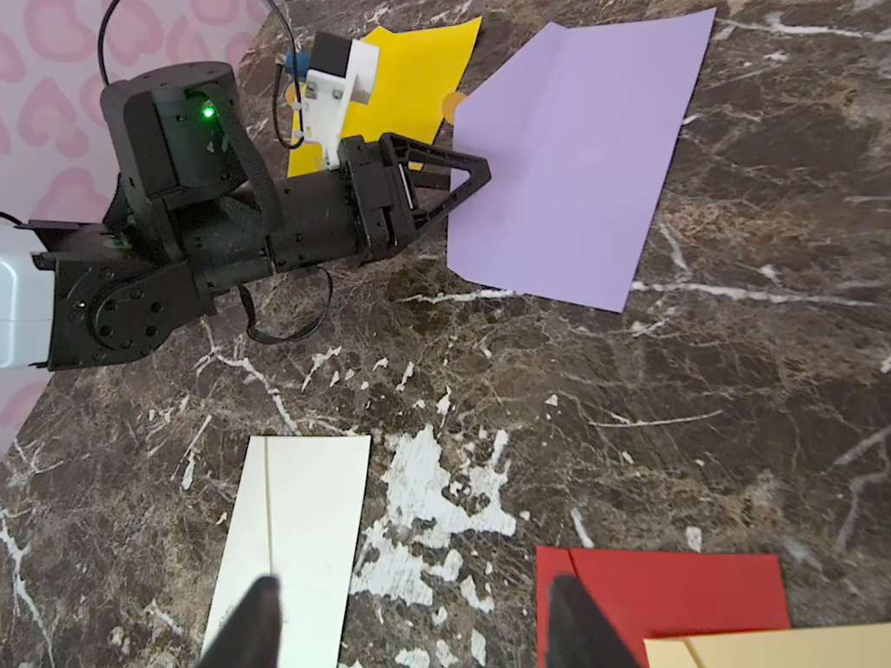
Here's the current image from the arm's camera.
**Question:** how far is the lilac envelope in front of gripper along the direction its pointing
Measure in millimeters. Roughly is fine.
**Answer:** 369 millimetres

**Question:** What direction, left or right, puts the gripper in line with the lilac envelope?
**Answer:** right

